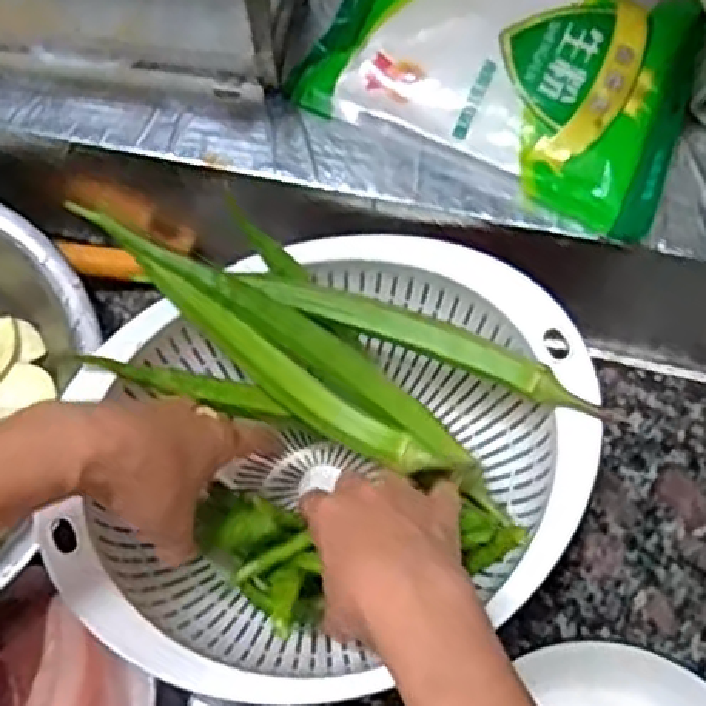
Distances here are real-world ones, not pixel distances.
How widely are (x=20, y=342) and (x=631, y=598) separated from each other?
38.9 cm

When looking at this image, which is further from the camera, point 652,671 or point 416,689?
point 652,671

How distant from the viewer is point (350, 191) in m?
0.524

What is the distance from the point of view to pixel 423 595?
1.305 feet

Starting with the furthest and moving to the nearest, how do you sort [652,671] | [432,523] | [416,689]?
[652,671], [432,523], [416,689]

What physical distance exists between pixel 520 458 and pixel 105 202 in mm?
305

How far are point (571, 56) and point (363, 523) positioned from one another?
0.270 metres

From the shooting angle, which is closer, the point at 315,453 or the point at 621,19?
the point at 621,19

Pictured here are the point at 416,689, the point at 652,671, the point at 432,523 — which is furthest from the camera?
the point at 652,671

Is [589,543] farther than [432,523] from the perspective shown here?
Yes

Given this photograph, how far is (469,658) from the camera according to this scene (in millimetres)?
375

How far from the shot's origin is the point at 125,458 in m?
0.391

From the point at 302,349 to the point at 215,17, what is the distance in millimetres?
201

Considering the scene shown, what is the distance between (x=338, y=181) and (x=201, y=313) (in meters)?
0.103

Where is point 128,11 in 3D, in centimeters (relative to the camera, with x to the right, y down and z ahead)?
(-12.6, -19.2, 53.6)

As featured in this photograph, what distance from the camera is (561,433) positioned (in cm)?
48.8

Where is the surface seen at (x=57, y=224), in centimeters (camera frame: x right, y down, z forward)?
(-20.0, -8.7, 64.8)

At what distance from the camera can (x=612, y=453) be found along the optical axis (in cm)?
59.0

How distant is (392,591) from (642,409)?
26.4 cm

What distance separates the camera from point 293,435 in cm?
57.6

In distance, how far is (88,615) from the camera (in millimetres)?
452

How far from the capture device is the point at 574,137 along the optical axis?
20.12 inches

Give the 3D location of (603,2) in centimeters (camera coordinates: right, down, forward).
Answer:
(13.4, -18.8, 51.7)
